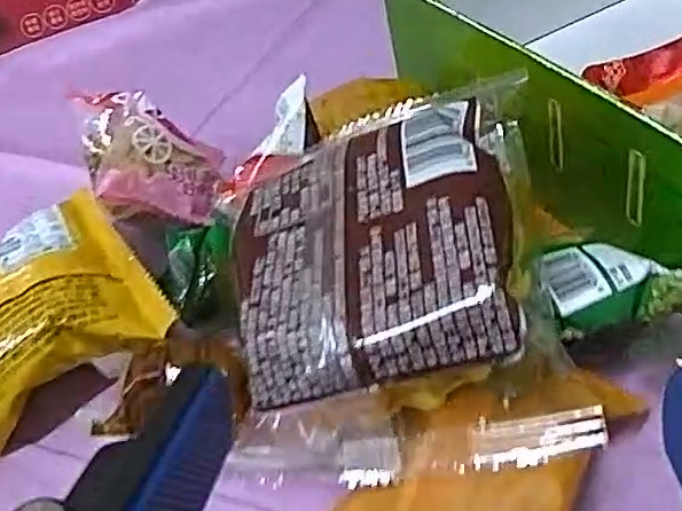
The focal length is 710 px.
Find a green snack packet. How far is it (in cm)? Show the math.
Position in the image: (598, 283)
Edge pixels: (618, 248), (636, 324)
Size in pixels = sqrt((636 - 618)**2 + (324 - 248)**2) = 78 px
Actual size ~ 2.2 cm
Distance = focal length * actual size / size in pixels = 710 * 2.2 / 78 = 20.0 cm
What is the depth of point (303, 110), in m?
0.255
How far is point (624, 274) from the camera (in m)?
0.189
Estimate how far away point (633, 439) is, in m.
0.192
